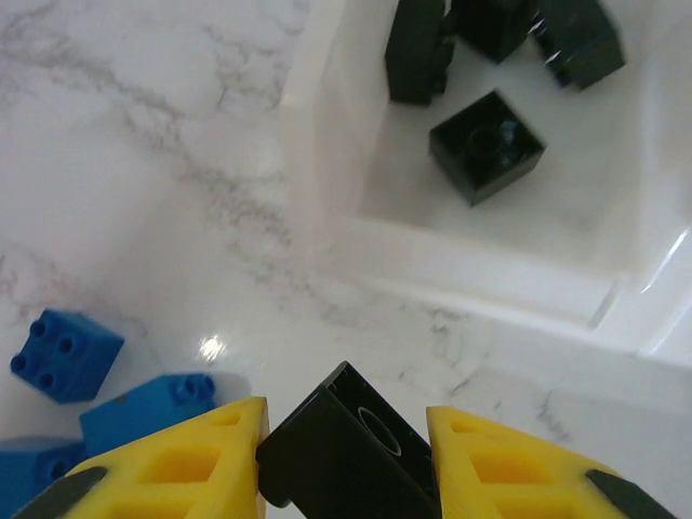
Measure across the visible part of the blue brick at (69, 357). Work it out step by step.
Actual size ≈ 3.5 cm
Opposite edges: (30, 336), (103, 376)
Size in pixels = √((103 − 30)² + (376 − 336)²) = 83 px
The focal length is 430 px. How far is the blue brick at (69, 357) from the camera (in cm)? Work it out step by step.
Depth = focal length × actual size ÷ size in pixels = 430 × 3.5 ÷ 83 = 18.1 cm
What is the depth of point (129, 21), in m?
0.244
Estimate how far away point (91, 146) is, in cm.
22.9
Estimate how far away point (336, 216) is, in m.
0.145
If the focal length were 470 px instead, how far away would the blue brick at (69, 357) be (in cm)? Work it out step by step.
Depth = focal length × actual size ÷ size in pixels = 470 × 3.5 ÷ 83 = 19.8 cm
